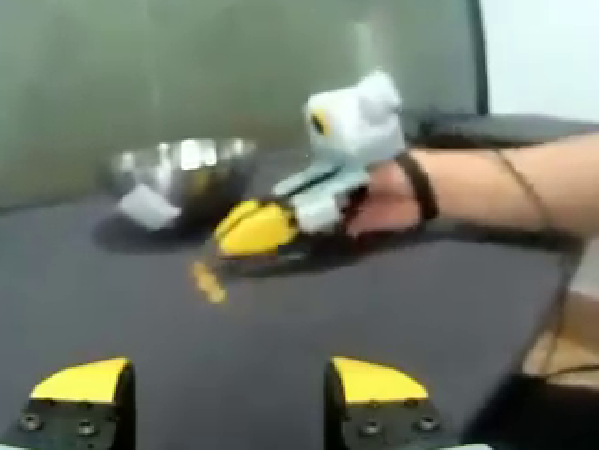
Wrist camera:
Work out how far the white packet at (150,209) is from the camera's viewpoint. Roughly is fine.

15 in

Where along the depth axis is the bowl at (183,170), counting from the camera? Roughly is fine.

15 in

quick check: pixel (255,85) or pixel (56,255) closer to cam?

Pixel (56,255)

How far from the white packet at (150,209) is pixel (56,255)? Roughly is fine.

5 in

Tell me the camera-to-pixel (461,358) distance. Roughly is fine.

9 in

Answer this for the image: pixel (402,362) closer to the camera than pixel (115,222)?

Yes

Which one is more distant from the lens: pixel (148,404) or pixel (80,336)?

Pixel (80,336)

